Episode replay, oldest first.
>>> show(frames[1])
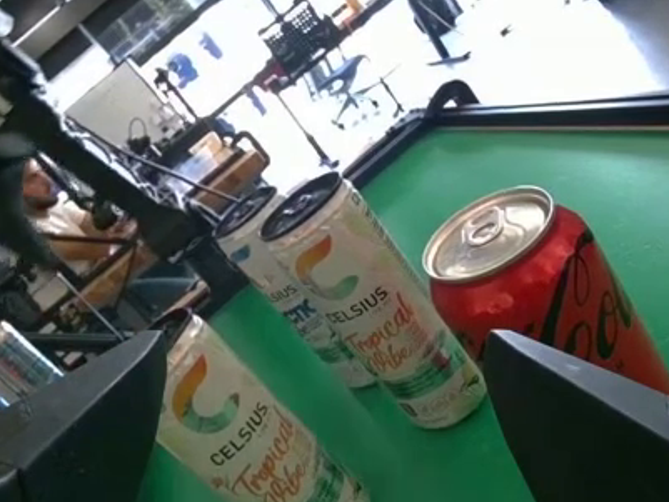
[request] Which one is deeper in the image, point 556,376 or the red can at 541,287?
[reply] The red can at 541,287.
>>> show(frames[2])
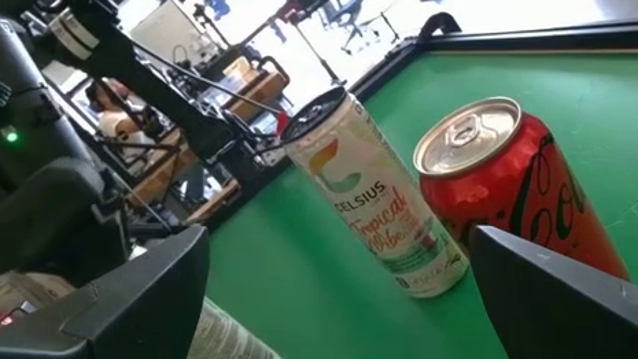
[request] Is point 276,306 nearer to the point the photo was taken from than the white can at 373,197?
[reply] No.
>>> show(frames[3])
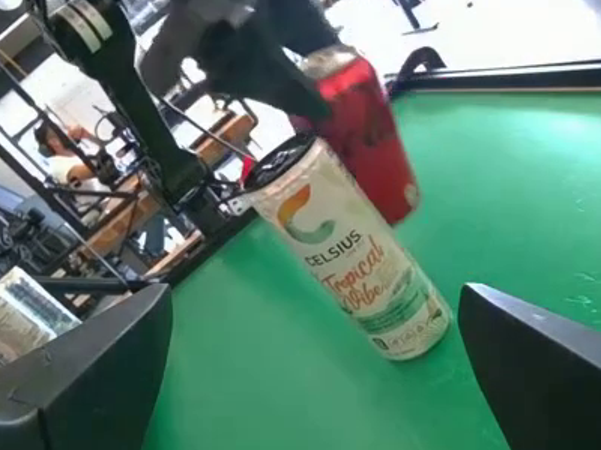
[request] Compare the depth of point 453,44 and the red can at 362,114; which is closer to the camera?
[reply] The red can at 362,114.
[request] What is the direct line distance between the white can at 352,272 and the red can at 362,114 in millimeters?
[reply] Approximately 98 millimeters.
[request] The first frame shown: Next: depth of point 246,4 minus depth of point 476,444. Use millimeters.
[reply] Approximately 3283 millimeters.
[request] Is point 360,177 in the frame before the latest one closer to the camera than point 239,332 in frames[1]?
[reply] Yes.
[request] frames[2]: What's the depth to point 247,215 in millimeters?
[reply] Approximately 720 millimeters.
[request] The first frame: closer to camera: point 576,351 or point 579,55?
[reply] Point 576,351.
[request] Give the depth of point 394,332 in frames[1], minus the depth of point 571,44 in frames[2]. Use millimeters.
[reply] -167 millimeters.
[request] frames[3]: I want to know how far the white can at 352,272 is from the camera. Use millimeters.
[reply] Approximately 295 millimeters.
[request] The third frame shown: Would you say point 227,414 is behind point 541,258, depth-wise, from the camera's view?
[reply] Yes.
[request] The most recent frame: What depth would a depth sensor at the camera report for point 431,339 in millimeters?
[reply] Approximately 324 millimeters.
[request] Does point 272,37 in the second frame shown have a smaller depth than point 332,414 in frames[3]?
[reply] No.
